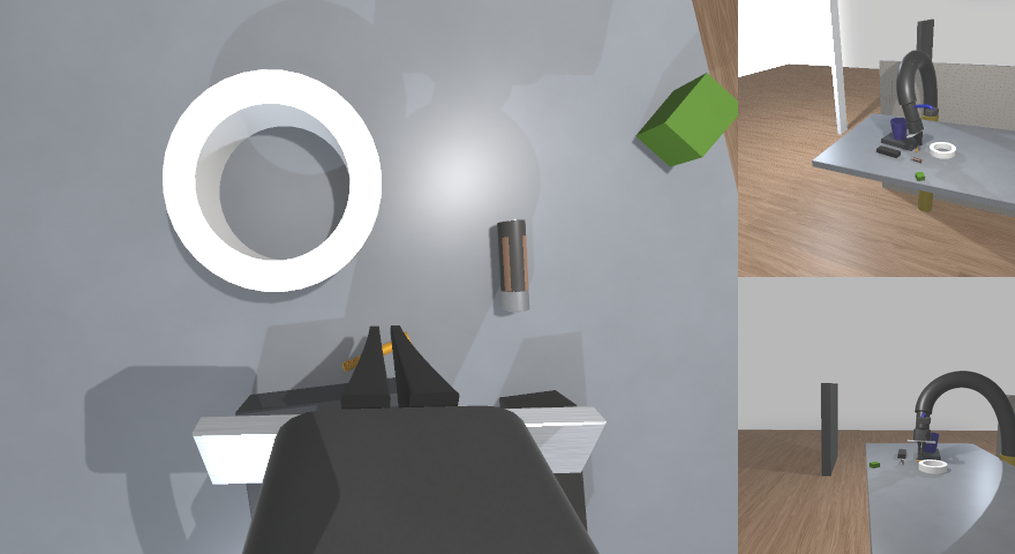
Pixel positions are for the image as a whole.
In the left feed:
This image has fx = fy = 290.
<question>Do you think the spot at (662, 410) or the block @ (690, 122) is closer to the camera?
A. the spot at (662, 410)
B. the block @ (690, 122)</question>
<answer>B</answer>
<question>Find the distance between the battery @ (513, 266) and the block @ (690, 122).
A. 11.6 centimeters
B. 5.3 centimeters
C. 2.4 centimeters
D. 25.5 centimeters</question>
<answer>A</answer>
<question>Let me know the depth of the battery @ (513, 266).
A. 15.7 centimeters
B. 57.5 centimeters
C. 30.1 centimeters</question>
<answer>A</answer>
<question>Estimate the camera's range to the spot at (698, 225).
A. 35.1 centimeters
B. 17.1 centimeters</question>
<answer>B</answer>
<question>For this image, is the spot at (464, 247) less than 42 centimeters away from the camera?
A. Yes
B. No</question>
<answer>A</answer>
